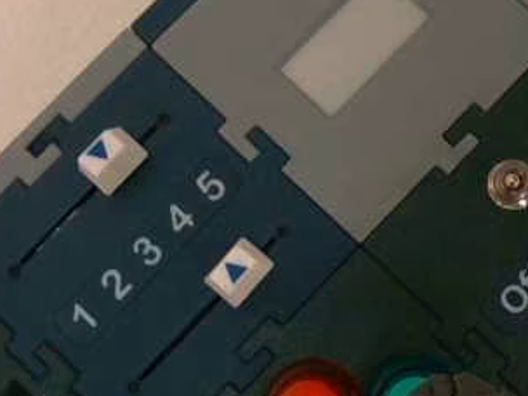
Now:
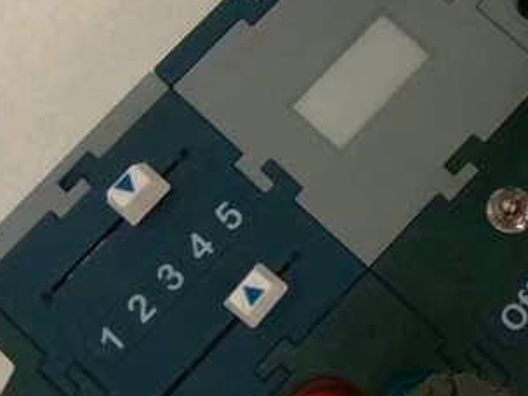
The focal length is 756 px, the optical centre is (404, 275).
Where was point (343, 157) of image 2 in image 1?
[333, 124]
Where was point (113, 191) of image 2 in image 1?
[85, 158]
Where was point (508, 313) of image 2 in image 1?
[507, 295]
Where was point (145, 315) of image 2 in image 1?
[120, 291]
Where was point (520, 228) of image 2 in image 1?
[522, 204]
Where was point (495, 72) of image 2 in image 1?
[499, 35]
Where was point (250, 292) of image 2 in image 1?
[233, 269]
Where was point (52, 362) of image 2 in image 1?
[21, 340]
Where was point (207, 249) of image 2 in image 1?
[187, 221]
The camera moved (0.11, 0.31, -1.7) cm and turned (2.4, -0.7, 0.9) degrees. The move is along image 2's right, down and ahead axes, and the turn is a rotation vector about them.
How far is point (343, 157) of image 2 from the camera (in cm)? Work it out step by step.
Match in image 1: (333, 124)
Lens distortion: small
With the camera's turn undone = (333, 124) rotated by (-2.4, 0.7, -0.9) degrees = (341, 158)
Disparity in x = 341 - 343 = -2 px, too small to triangulate
Estimated depth ≈ 27.2 cm
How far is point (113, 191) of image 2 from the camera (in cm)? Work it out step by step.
Match in image 1: (85, 158)
Lens distortion: small
With the camera's turn undone = (85, 158) rotated by (-2.4, 0.7, -0.9) degrees = (96, 196)
Disparity in x = 96 - 113 = -17 px
Pixels from centre = 96 - 404 = -308 px
Depth = (focal length · move right - pixels from centre · move ahead) / disparity = (756 · 0.11 - (-308) · (-1.7)) / (-17) = (83.16 - 523.6) / (-17) = -440.44 / (-17) = 25.9 cm
